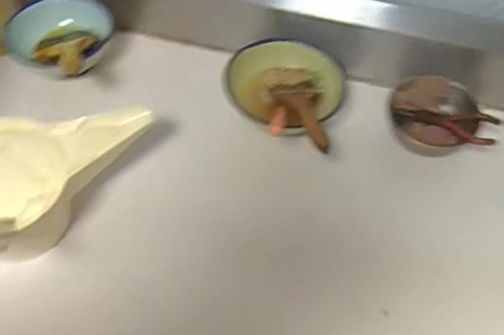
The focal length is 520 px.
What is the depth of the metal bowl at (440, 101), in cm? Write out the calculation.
Edge pixels: (388, 111), (478, 111)
True size: about 13.0 cm
Size in the image = 478 - 388 = 90 px
Depth = focal length * true size / size in the image = 520 * 13.0 / 90 = 75.1 cm
